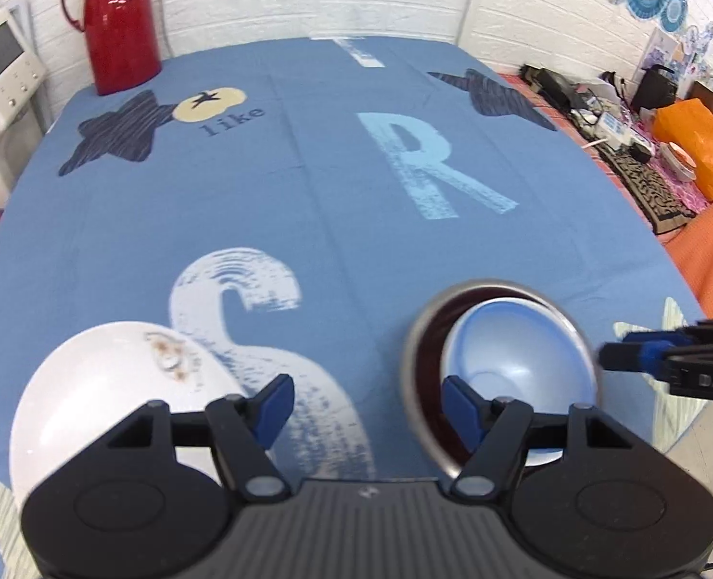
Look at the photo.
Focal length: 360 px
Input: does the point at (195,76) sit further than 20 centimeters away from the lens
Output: Yep.
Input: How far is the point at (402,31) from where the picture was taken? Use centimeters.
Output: Around 66.7 centimeters.
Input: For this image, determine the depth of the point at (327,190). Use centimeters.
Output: The depth is 33.9 centimeters.
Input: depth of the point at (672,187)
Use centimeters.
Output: About 66.0 centimeters.
